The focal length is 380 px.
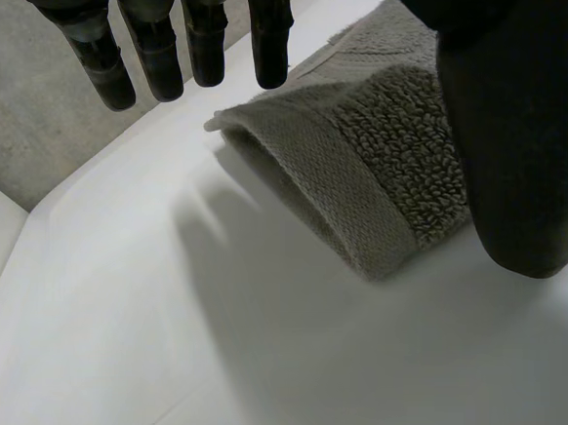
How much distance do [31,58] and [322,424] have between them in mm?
599

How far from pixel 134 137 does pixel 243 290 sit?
381 mm

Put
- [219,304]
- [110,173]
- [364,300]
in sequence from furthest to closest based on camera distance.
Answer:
[110,173] → [219,304] → [364,300]

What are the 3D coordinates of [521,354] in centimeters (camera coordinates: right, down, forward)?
(5.8, 3.5, 9.4)

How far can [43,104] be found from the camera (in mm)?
535

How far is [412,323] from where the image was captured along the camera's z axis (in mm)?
114

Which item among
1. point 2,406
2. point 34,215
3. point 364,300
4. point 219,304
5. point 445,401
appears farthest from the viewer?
point 34,215

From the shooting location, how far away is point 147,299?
0.199 meters

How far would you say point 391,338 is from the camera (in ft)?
0.373

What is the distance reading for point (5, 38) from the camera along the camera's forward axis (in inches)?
19.33

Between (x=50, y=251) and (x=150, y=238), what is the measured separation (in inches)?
6.45

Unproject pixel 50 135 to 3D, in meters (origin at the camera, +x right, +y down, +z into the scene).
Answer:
(-0.341, -0.114, 0.551)

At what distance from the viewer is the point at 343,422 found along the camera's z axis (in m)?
0.104

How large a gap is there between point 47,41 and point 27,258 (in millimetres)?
318

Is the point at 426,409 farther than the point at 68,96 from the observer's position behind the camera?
No

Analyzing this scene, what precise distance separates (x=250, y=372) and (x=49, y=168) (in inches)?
22.27

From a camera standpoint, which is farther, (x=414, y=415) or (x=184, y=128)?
(x=184, y=128)

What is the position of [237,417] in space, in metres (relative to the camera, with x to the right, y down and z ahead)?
(-0.015, 0.066, 0.122)

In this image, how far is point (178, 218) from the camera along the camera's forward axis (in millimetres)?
246

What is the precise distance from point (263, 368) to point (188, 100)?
405 mm

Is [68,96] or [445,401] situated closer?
[445,401]

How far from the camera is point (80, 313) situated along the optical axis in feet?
0.755

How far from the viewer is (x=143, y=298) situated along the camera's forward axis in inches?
7.91
